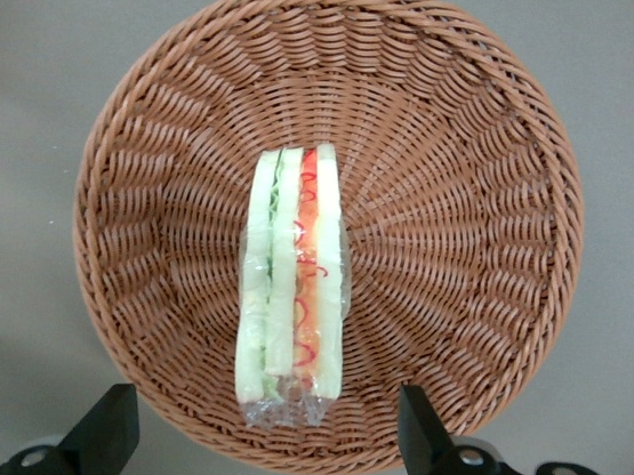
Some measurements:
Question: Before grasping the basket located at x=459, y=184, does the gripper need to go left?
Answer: No.

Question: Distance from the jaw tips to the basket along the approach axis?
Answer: 0.131 m.

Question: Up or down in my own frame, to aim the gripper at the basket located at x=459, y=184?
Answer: Up.

